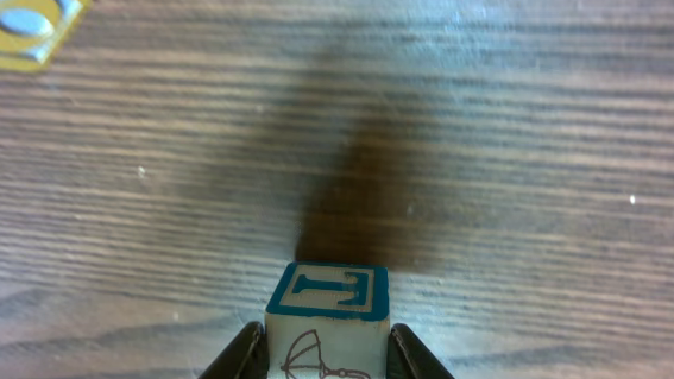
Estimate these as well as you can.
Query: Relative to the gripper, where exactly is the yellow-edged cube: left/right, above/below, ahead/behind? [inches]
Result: left 3.1, up 2.8 and forward 1.3
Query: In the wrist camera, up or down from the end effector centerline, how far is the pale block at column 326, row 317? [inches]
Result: up 0.5
